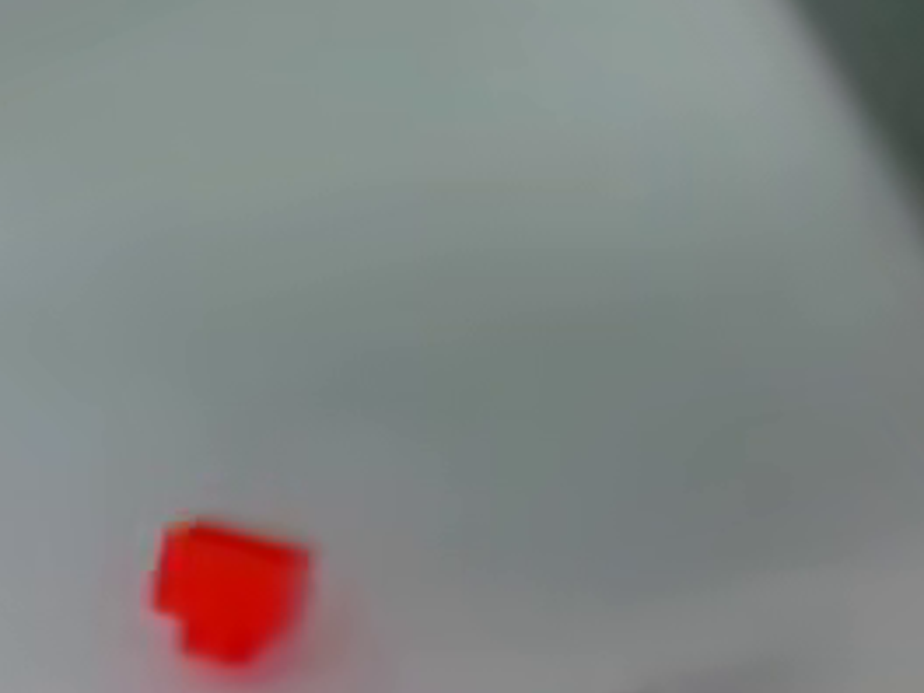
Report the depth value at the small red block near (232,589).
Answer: 25.0 cm.
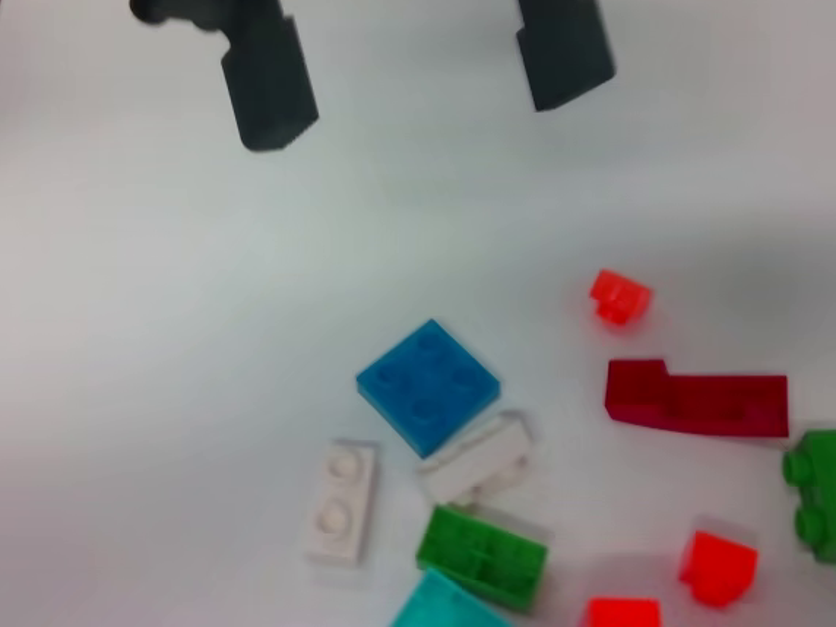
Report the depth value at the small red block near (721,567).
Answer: 22.4 cm.
